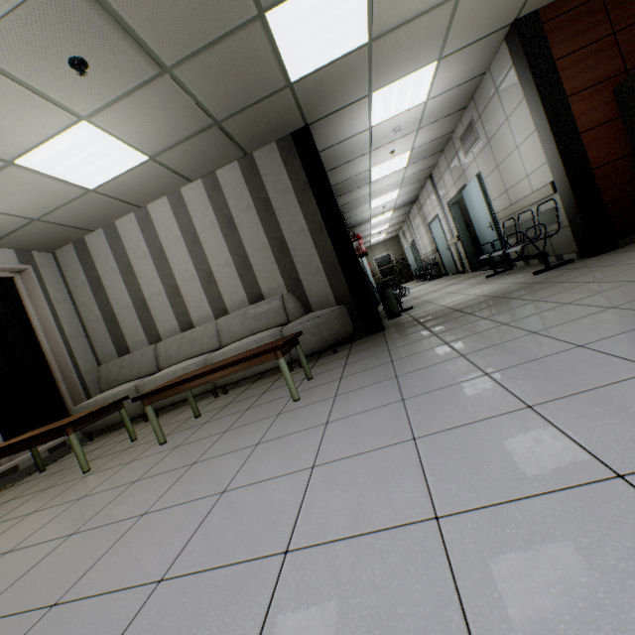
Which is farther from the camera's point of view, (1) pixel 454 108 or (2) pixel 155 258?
(1) pixel 454 108

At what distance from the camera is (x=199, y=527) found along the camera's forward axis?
4.55 ft

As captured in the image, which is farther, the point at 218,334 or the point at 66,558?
the point at 218,334

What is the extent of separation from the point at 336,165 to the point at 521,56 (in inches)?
130

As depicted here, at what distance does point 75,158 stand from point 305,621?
4.73 m

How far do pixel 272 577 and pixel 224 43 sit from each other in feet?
12.9

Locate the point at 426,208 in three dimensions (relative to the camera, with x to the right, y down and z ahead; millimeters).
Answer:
(4128, -4128, 12062)

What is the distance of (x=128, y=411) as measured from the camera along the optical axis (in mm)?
4730

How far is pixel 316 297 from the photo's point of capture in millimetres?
4996

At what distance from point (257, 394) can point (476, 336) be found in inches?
95.1

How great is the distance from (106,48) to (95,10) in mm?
307

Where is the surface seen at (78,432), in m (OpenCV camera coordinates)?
(-3.71, 1.78, 4.93)

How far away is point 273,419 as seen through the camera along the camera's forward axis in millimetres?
2535

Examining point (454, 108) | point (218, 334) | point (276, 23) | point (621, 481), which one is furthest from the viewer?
point (454, 108)

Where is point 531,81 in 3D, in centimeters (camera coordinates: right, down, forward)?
(286, -315, 425)

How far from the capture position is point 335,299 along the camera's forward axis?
4.95 m

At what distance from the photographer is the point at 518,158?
17.1 ft

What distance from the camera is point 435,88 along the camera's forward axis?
5.09 meters

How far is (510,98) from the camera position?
15.9 feet

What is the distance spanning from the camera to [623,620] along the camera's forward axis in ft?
1.86

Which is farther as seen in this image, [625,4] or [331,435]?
[625,4]

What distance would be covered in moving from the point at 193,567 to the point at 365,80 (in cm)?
521

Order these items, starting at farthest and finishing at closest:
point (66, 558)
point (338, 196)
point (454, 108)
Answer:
1. point (338, 196)
2. point (454, 108)
3. point (66, 558)
